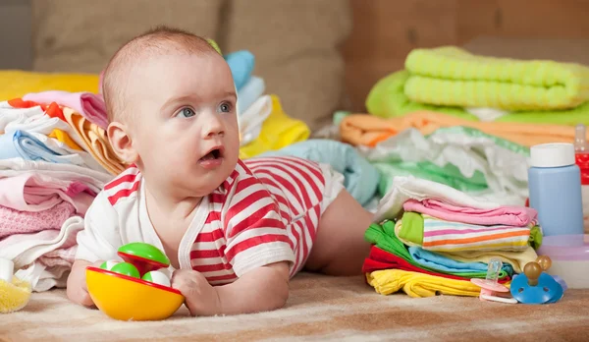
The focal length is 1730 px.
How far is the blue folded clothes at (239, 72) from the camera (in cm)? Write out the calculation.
Opposite edges: (227, 54), (241, 89)
Real size ≈ 4.7 cm
Size in pixels = √((241 - 227)² + (89 - 54)²) = 38 px
Distance = focal length · real size / size in pixels = 1730 · 4.7 / 38 = 214.0 cm
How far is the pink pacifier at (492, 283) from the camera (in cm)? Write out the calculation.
Opposite edges: (492, 259), (510, 303)
Real size ≈ 4.6 cm
Size in pixels = √((510 - 492)² + (303 - 259)²) = 48 px
Distance = focal length · real size / size in pixels = 1730 · 4.6 / 48 = 165.8 cm
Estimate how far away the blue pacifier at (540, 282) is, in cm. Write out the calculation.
Opposite edges: (510, 287), (563, 287)
Real size ≈ 5.1 cm
Size in pixels = 563 - 510 = 53 px
Distance = focal length · real size / size in pixels = 1730 · 5.1 / 53 = 166.5 cm
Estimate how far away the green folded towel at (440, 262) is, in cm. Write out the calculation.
Opposite edges: (364, 263), (514, 272)
Real size ≈ 15.1 cm
Size in pixels = √((514 - 364)² + (272 - 263)²) = 150 px
Distance = focal length · real size / size in pixels = 1730 · 15.1 / 150 = 174.2 cm
